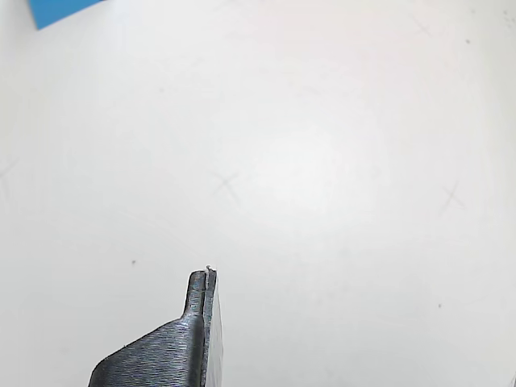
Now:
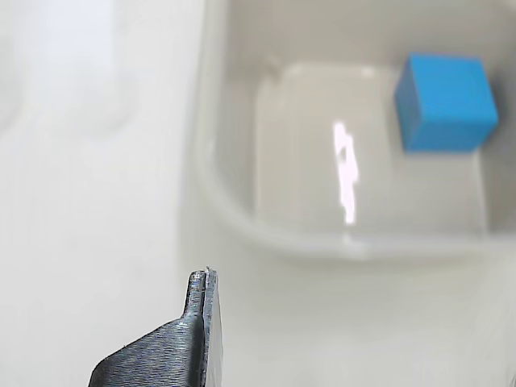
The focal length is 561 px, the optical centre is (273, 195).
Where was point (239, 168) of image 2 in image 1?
out of view
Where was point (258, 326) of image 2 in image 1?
out of view
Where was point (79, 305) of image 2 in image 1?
out of view
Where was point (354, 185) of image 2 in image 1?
out of view
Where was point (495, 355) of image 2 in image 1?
out of view
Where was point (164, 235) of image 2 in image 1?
out of view
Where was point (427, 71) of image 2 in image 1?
out of view
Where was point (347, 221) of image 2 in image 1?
out of view
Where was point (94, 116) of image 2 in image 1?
out of view
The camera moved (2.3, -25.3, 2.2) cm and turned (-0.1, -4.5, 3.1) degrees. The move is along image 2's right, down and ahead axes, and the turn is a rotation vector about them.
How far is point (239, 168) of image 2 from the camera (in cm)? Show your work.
Same point in image 1: out of view, so can't triangulate
Depth ≈ 32.6 cm
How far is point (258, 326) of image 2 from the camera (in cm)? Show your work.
Same point in image 1: out of view, so can't triangulate
Depth ≈ 30.0 cm
